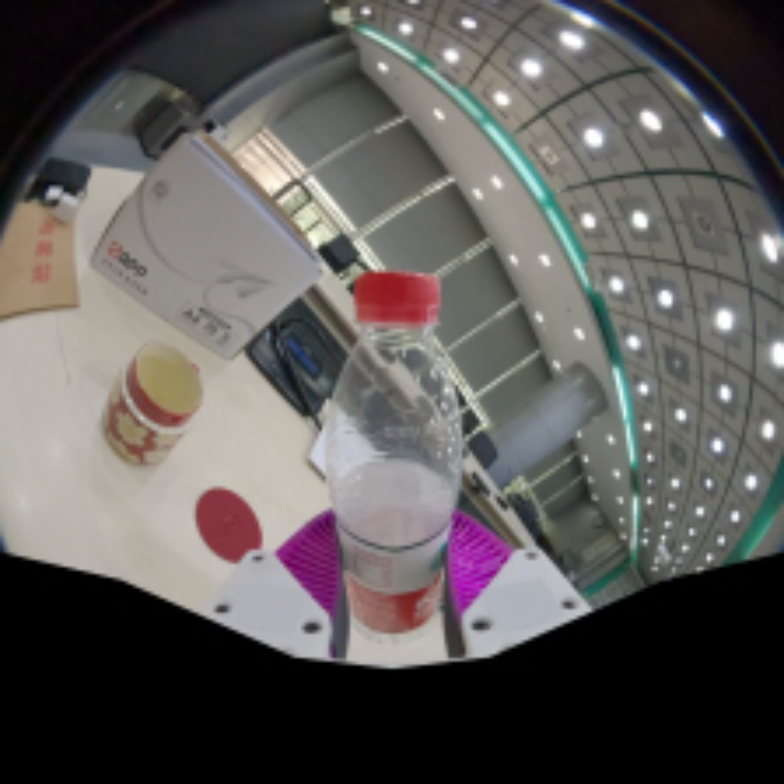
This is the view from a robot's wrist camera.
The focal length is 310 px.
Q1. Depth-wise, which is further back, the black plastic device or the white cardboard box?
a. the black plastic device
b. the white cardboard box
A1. a. the black plastic device

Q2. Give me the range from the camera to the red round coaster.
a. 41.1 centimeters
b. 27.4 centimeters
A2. b. 27.4 centimeters

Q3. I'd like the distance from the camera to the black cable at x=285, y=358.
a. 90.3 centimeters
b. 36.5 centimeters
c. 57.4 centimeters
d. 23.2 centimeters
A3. c. 57.4 centimeters

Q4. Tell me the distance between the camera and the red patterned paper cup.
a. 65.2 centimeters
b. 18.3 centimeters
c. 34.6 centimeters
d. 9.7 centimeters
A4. b. 18.3 centimeters

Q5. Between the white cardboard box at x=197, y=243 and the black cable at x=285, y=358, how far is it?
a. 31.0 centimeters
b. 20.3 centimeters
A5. a. 31.0 centimeters

